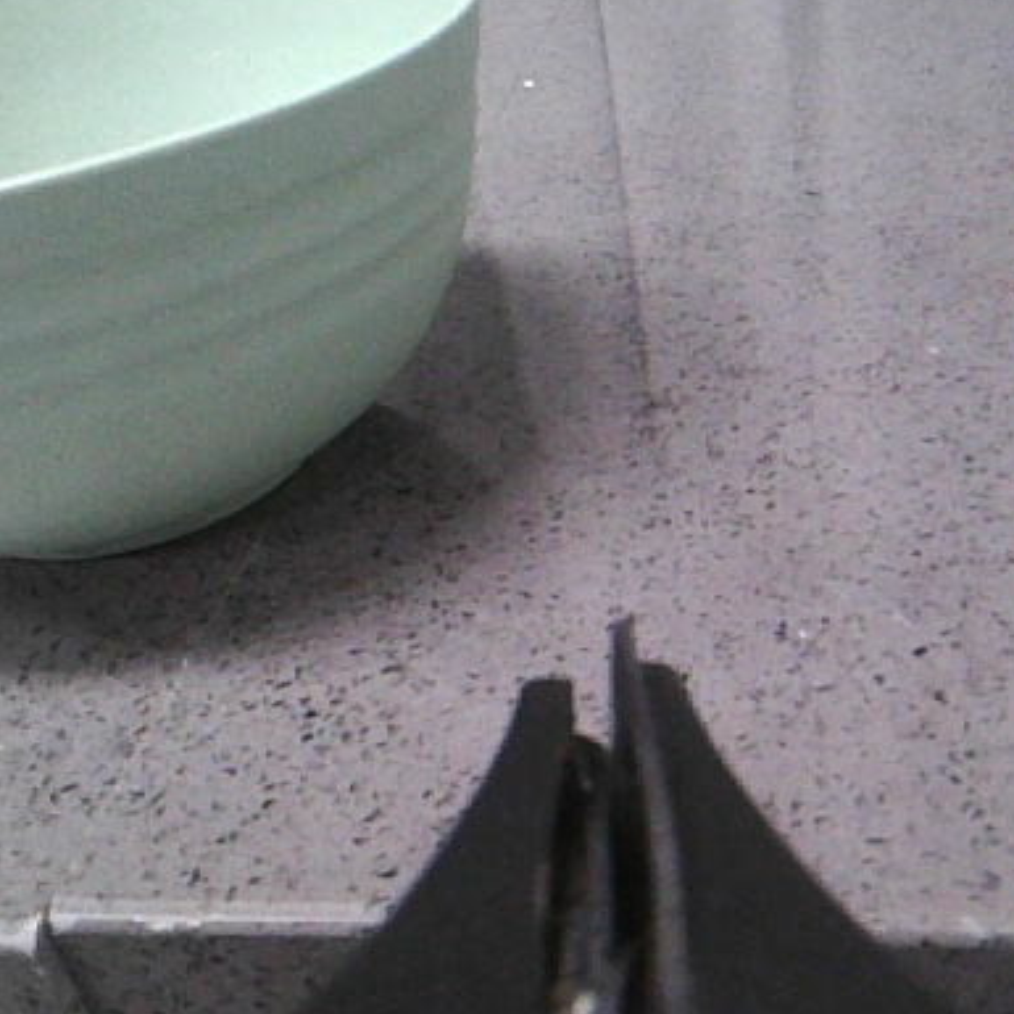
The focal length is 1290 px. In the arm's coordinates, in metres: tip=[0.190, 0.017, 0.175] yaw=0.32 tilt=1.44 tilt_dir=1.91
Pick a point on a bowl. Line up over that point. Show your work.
Bowl: at (104, 235)
Where the gripper would land: below the image
Offset right in the image ≈ -0.072 m
Offset up in the image ≈ 0.100 m
Image right, in the arm's axes = (cos(yaw), sin(yaw)) = (cos(0.32), sin(0.32)) = (0.949, 0.315)
Image up, in the arm's axes = (-sin(yaw), cos(yaw)) = (-0.315, 0.949)
Move = offset right × image right + offset up × image up = -0.072 × (0.949, 0.315) + 0.100 × (-0.315, 0.949) = (-0.100, 0.072) m
Target = tip + move = (0.190, 0.017) + (-0.100, 0.072) = (0.090, 0.089) m
Distance to move = √((-0.100)² + 0.072²) = 0.123 m
Lined up to begin with (within 0.02 m)? 0.123 ≥ 0.02, so no
